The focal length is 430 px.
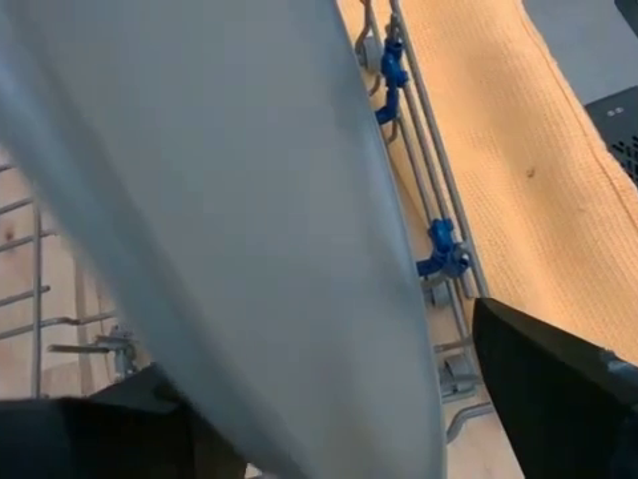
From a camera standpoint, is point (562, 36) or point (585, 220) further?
point (562, 36)

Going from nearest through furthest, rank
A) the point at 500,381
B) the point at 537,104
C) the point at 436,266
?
1. the point at 500,381
2. the point at 436,266
3. the point at 537,104

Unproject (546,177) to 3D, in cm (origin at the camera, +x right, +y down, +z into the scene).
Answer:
(16.1, -4.4, 29.7)

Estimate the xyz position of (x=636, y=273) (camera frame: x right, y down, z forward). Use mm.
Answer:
(197, 21, 259)

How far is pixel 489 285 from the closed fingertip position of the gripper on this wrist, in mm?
175

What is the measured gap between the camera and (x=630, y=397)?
0.198ft

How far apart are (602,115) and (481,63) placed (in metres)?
0.323

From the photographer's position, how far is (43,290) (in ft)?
1.053

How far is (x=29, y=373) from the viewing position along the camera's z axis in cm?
30.3

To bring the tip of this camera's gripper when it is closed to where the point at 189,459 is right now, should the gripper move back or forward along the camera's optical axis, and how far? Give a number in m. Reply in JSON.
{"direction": "back", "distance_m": 0.047}

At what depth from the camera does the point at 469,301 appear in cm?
25.9

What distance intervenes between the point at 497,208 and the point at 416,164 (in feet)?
0.209

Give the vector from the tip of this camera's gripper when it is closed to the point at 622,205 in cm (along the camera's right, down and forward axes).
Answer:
(18.5, -4.1, 16.5)

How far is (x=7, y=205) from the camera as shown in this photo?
0.353 m

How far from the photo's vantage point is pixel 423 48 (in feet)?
1.148

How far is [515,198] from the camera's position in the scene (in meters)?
0.298

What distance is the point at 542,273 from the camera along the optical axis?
27.0cm

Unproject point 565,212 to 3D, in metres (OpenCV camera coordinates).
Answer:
(0.167, -0.019, 0.284)

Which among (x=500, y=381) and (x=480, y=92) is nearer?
(x=500, y=381)

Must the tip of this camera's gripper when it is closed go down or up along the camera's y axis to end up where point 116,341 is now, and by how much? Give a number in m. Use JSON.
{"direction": "down", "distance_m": 0.052}

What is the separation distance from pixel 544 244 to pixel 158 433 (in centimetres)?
28.6

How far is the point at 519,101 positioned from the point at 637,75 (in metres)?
1.165

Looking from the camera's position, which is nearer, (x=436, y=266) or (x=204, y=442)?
(x=204, y=442)

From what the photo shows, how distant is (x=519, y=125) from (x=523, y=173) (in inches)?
1.49

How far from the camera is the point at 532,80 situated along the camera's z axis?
317 millimetres

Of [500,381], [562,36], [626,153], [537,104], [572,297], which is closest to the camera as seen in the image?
[500,381]
